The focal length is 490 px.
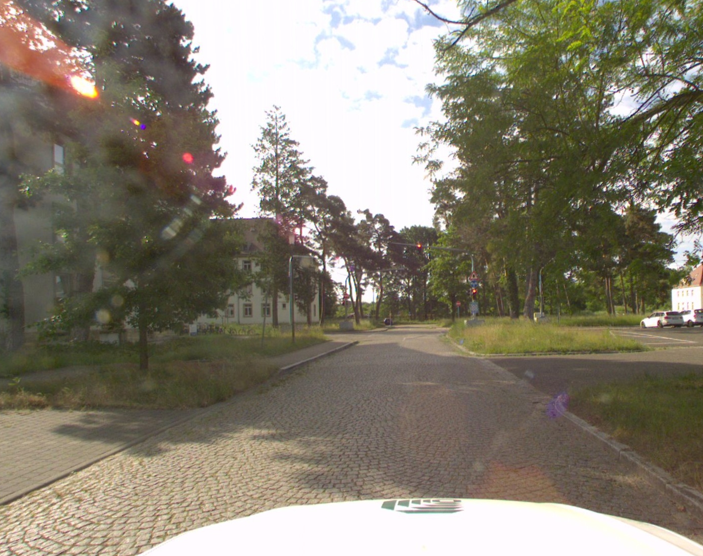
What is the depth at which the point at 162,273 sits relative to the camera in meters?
12.0

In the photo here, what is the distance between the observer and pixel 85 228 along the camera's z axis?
512 inches

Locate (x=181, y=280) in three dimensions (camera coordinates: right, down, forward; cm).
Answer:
(-381, 11, 1198)

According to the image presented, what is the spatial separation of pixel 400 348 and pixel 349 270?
34248 mm

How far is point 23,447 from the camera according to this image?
693 centimetres

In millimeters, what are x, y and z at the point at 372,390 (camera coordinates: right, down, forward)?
(505, 2295, 9891)

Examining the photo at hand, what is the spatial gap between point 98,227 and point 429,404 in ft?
26.4

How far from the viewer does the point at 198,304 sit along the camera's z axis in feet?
41.8

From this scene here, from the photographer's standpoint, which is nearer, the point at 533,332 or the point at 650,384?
the point at 650,384

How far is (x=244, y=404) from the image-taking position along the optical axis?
9.54 meters

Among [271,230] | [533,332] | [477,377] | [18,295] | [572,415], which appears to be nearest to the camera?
[572,415]

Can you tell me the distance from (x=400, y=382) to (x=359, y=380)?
1.15 metres

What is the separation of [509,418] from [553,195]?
353 centimetres

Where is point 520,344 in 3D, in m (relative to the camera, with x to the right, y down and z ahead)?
(6.97, 2.65, 18.98)

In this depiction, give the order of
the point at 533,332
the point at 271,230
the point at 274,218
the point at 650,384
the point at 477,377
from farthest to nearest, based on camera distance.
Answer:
the point at 274,218, the point at 271,230, the point at 533,332, the point at 477,377, the point at 650,384

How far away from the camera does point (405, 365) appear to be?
14.7 m

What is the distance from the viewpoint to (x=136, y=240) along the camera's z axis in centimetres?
1287

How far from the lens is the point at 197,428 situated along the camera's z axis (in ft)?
24.6

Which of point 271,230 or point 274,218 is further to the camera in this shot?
point 274,218

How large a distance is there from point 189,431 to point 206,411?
1.98 meters

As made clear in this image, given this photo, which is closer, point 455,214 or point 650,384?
point 650,384

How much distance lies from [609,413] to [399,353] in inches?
540

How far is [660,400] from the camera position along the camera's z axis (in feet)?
20.2
